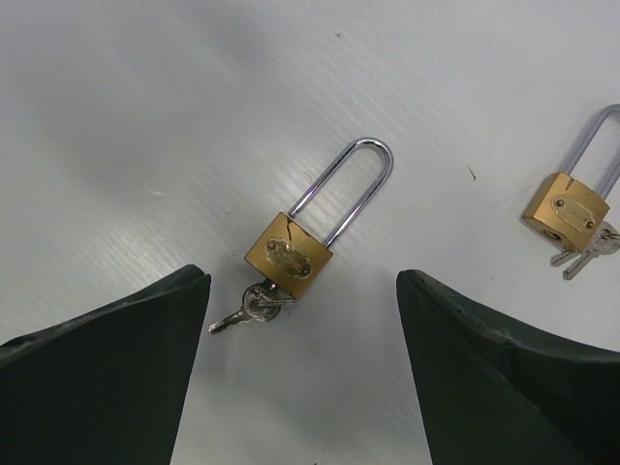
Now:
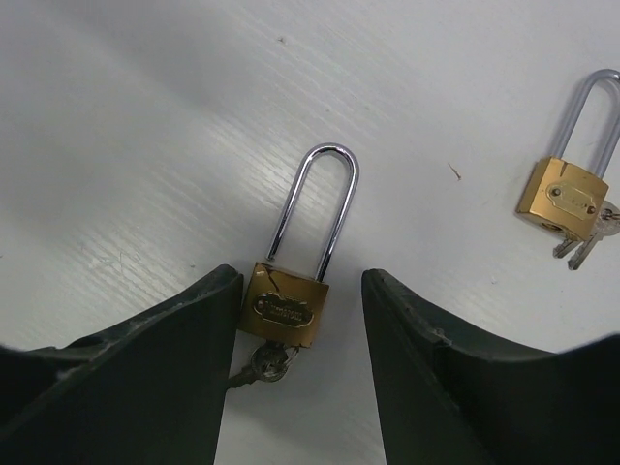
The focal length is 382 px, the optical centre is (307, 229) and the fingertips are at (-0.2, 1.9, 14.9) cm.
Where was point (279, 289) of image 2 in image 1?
[291, 239]
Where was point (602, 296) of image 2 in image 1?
[590, 309]
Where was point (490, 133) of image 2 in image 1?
[509, 143]
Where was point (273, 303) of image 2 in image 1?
[282, 249]
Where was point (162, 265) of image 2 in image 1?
[198, 212]
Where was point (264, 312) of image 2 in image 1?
[272, 253]
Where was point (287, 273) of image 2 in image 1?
[303, 228]
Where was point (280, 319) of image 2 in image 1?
[283, 264]
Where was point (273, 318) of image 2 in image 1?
[277, 260]
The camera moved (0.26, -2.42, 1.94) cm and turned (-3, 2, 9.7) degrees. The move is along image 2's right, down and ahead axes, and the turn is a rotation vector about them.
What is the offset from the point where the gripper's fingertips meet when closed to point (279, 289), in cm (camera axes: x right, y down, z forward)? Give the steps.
In image 1: (291, 239)
Lens distortion: small
Corrected for the turn = (291, 239) rotated by (3, -2, -9.7) degrees = (278, 223)
Disparity in y = 223 - 289 = -66 px
Pixels from centre = 223 - 229 = -6 px
Depth = (focal length * move down - pixels from centre * move ahead) / disparity = (382 * (-2.42) - (-6) * 1.94) / (-66) = (-924.44 - (-11.64)) / (-66) = -912.8 / (-66) = 13.8 cm
Right of the camera = (x - centre x) * depth / focal length = (279 - 307) * 13.8 / 382 = -1.0 cm
Down from the camera = (y - centre y) * depth / focal length = (289 - 229) * 13.8 / 382 = 2.2 cm
Offset = (right, down, depth) - fingertips = (-1.0, 2.2, 13.8) - (-0.2, 1.9, 14.9) = (-0.8, 0.3, -1.1) cm
Between the fingers? yes
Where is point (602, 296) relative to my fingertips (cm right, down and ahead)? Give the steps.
In image 1: (590, 309)
Lens distortion: small
Corrected for the turn = (590, 309) rotated by (3, -2, -9.7) degrees = (576, 241)
Disparity in y = 241 - 296 = -55 px
Pixels from centre = 241 - 229 = 12 px
Depth = (focal length * move down - pixels from centre * move ahead) / disparity = (382 * (-2.42) - 12 * 1.94) / (-55) = (-924.44 - 23.28) / (-55) = -947.72 / (-55) = 17.2 cm
Right of the camera ≈ 13.5 cm
Down from the camera ≈ 3.1 cm
Offset = (right, down, depth) - fingertips = (13.5, 3.1, 17.2) - (-0.2, 1.9, 14.9) = (13.7, 1.2, 2.3) cm
Between the fingers? no
